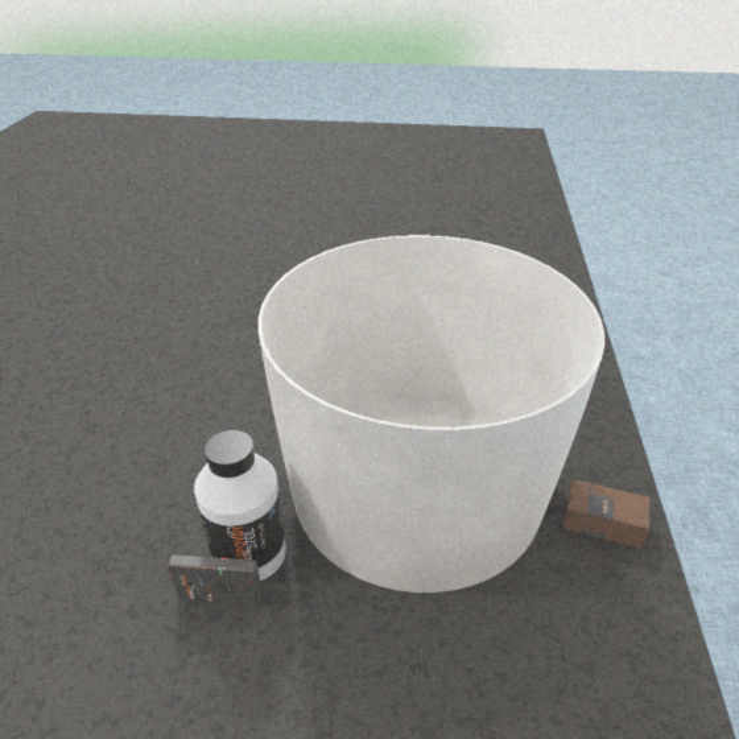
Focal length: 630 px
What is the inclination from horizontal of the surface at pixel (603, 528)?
around 90°

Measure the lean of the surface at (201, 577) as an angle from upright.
around 0°

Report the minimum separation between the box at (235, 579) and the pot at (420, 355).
around 49 millimetres

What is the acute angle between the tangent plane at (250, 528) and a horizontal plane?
around 90°

